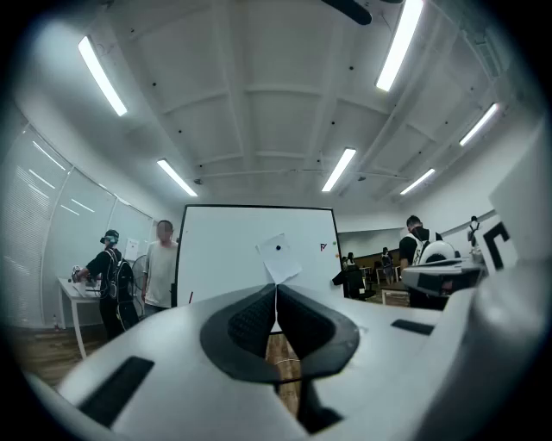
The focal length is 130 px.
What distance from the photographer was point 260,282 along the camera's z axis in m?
0.810

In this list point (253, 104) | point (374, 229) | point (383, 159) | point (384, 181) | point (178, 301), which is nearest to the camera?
point (178, 301)

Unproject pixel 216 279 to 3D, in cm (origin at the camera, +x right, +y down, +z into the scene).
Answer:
(-39.7, 39.3, 76.8)

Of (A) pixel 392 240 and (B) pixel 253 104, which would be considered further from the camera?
(A) pixel 392 240

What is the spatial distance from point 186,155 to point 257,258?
334.7 cm

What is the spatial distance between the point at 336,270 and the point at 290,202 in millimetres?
3853

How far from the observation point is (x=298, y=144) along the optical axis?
2.828m

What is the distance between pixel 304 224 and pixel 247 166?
2.970m

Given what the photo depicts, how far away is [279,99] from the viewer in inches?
72.52

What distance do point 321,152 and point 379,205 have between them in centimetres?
378.7

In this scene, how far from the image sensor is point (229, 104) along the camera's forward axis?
1.805 metres

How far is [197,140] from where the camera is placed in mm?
2446

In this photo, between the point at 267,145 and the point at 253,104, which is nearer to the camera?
the point at 253,104

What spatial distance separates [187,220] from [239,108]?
89.44 inches

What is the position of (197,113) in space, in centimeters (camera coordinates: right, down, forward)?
(-151.7, -204.8, 184.0)

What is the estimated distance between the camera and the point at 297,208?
3.480 ft

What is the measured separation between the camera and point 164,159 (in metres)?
1.716

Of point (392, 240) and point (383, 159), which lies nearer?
point (383, 159)

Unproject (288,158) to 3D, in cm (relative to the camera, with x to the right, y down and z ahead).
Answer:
(31.6, -164.2, 323.9)

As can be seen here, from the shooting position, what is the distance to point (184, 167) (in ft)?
9.548

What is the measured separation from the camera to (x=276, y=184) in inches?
169.10

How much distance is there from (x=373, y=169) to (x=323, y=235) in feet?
11.861

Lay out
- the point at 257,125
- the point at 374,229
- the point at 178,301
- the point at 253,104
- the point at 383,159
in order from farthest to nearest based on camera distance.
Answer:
the point at 374,229
the point at 383,159
the point at 257,125
the point at 253,104
the point at 178,301
